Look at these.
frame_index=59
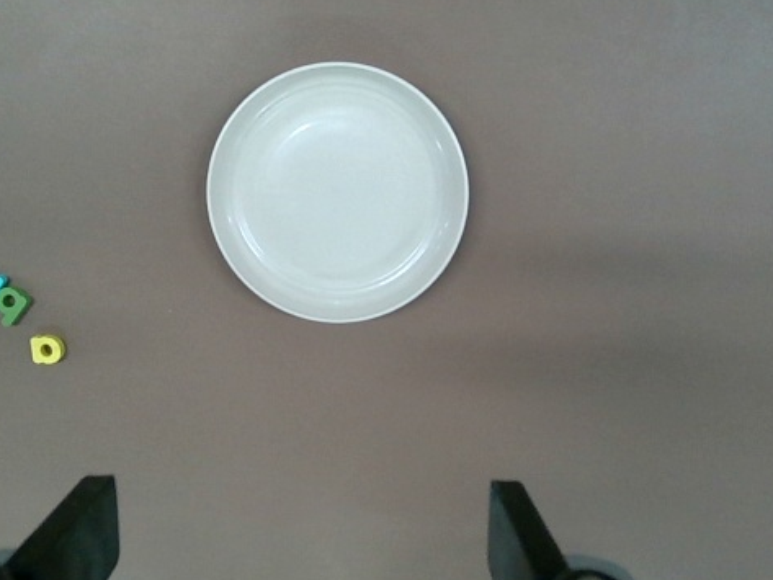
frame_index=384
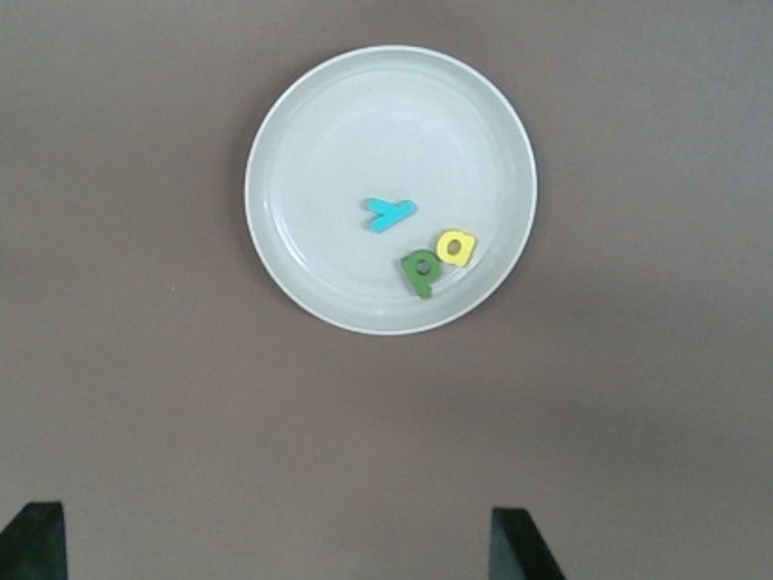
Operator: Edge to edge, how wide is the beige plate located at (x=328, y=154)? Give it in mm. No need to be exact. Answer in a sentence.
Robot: I'd put it at 200 mm.
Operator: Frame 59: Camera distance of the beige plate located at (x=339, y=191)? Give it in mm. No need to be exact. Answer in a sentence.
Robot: The beige plate located at (x=339, y=191) sits about 498 mm away.
